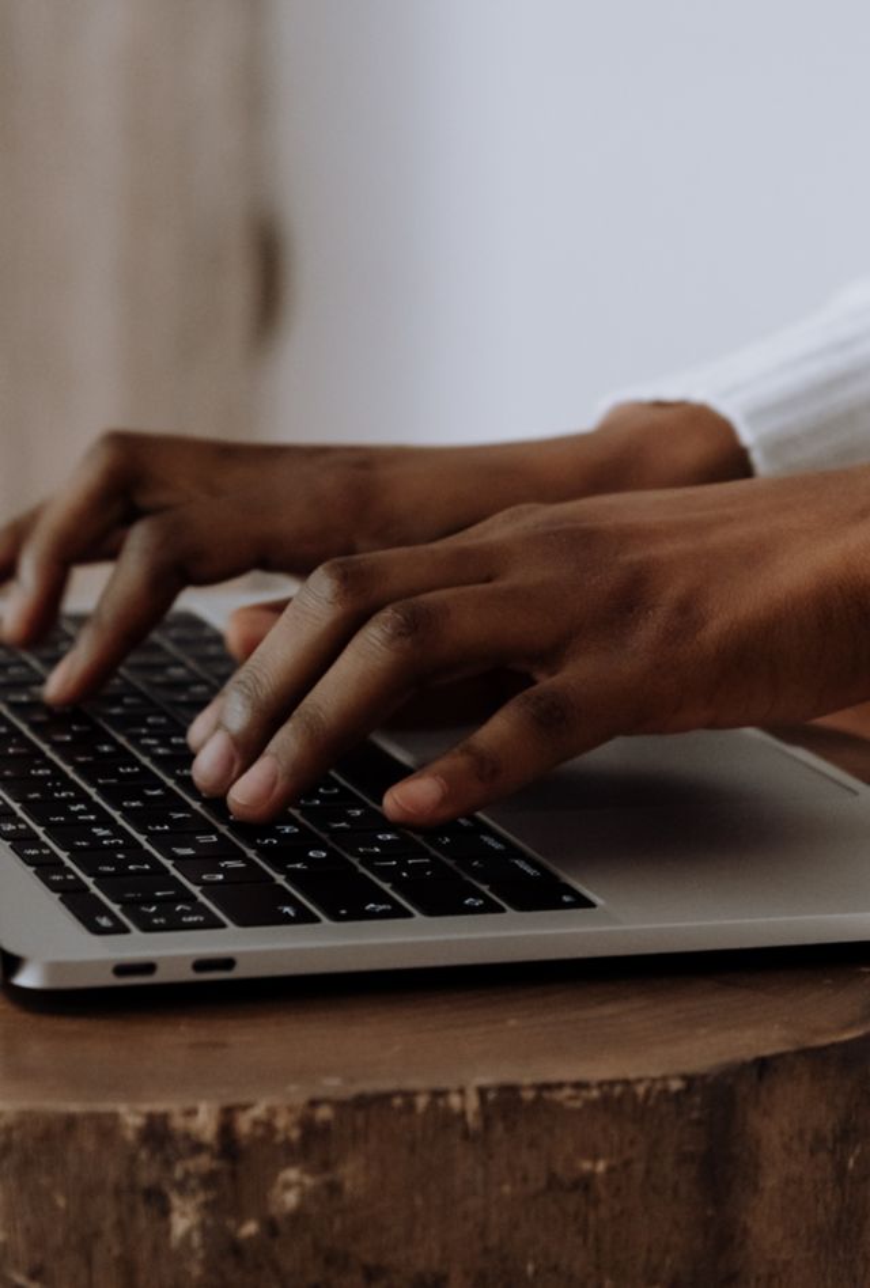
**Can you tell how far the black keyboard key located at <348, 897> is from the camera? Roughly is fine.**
57 cm

